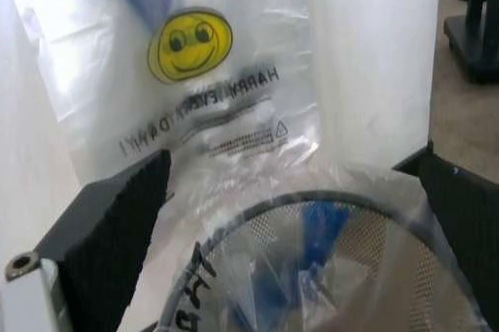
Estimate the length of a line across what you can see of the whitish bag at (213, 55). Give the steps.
True size ≈ 31.5 cm
Endpoints: (38, 55), (311, 55)
Size in pixels = 311 − 38 = 273 px
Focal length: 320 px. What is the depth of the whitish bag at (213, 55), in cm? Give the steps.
Distance from the camera = focal length × true size / size in pixels = 320 × 31.5 / 273 = 36.9 cm
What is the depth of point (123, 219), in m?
0.09
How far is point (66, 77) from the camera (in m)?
0.30
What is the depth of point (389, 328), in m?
0.30
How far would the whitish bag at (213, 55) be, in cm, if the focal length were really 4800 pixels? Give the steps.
Distance from the camera = focal length × true size / size in pixels = 4800 × 31.5 / 273 = 553.8 cm
